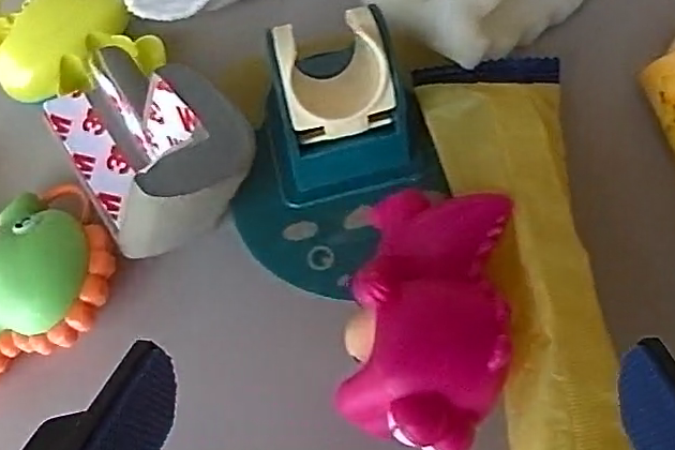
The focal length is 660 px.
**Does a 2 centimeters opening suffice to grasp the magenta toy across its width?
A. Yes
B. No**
B. No

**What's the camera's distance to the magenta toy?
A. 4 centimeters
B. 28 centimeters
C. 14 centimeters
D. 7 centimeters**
C. 14 centimeters

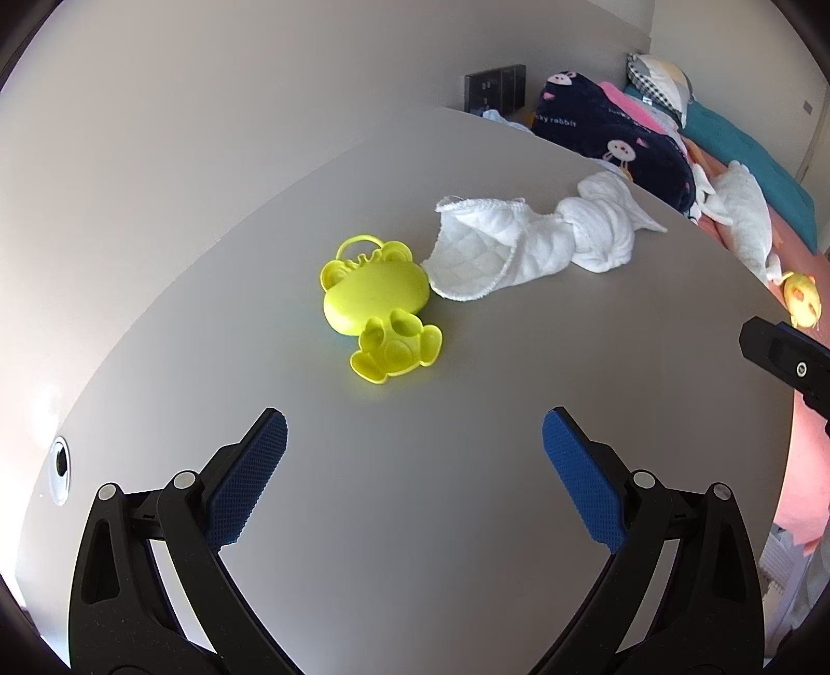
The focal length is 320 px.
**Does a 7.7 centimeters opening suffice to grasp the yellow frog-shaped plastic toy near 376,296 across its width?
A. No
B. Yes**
B. Yes

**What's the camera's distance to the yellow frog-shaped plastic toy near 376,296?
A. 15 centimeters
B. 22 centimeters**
A. 15 centimeters

